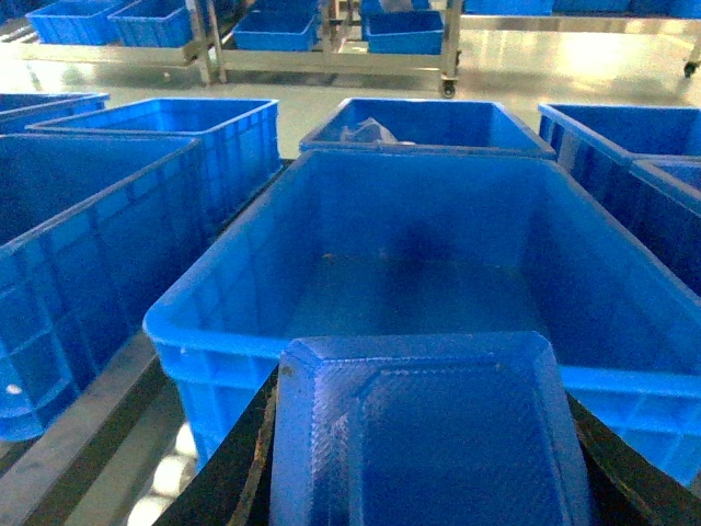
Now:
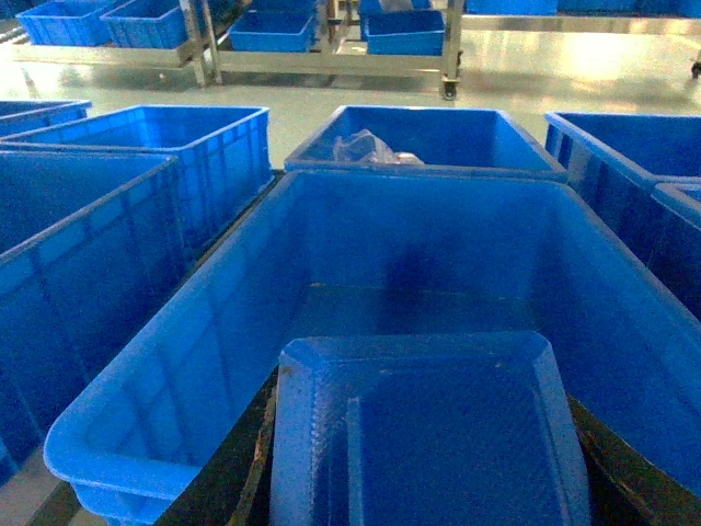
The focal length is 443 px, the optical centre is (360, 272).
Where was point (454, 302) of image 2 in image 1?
[453, 270]
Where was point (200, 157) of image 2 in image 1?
[219, 141]
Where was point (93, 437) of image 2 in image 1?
[174, 325]
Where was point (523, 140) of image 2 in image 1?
[515, 126]
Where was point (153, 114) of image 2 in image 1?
[168, 106]
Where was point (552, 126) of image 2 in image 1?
[545, 117]
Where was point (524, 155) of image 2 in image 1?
[516, 138]
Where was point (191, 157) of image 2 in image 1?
[211, 141]
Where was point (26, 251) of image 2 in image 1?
[84, 210]
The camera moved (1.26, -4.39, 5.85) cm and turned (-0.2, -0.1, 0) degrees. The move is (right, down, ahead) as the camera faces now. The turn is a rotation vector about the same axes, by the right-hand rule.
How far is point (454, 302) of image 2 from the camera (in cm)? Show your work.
Same point in image 1: (453, 270)
Lens distortion: small
Without the rotation = (453, 270) rotated by (0.2, 0.1, 0) degrees = (454, 268)
Parallax in y = 268 - 302 = -34 px
Pixels from centre = 268 - 272 = -4 px
Depth = (focal length * move down - pixels from centre * move ahead) / parallax = (443 * (-4.39) - (-4) * 5.85) / (-34) = (-1944.77 - (-23.4)) / (-34) = -1921.37 / (-34) = 56.5 cm
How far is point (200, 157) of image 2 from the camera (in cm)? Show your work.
Same point in image 1: (219, 141)
Lens distortion: small
Without the rotation = (219, 141) rotated by (0.2, 0.1, 0) degrees = (220, 139)
Parallax in x = 220 - 200 = 20 px
Pixels from centre = 220 - 360 = -140 px
Depth = (focal length * move right - pixels from centre * move ahead) / parallax = (443 * 1.26 - (-140) * 5.85) / 20 = (558.18 - (-819)) / 20 = 1377.18 / 20 = 68.9 cm
